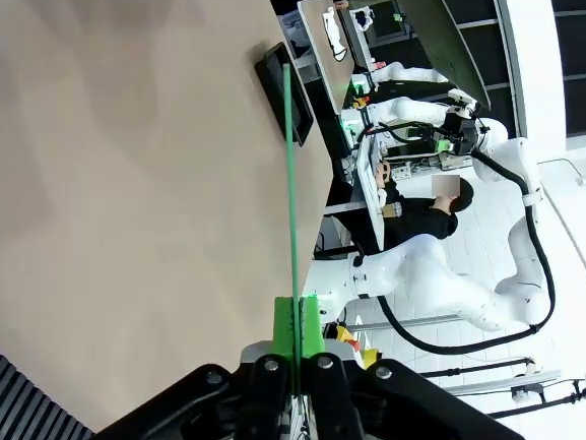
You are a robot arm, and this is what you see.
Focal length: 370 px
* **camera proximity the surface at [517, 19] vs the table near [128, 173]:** the table near [128, 173]
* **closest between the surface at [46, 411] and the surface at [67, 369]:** the surface at [46, 411]
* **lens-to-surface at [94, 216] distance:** 0.273 m
